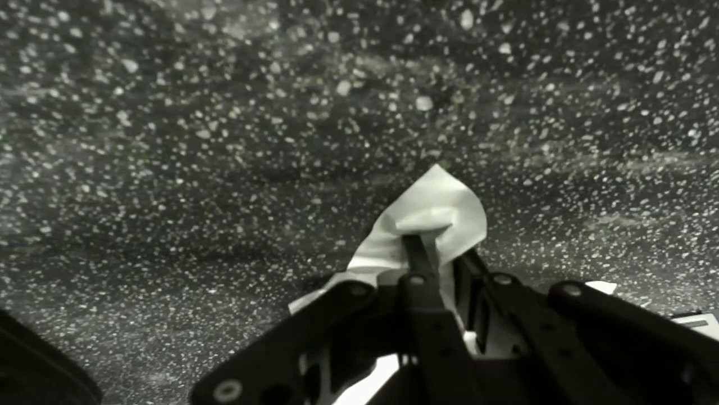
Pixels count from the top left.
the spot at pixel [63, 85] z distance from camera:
11.3 centimetres
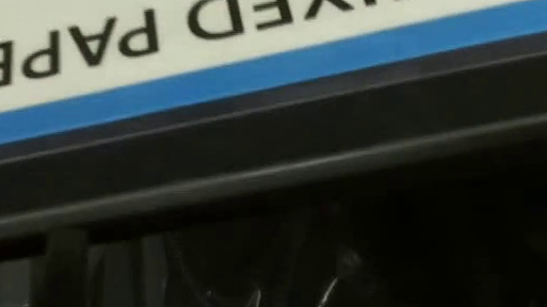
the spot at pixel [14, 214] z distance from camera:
18.6 centimetres
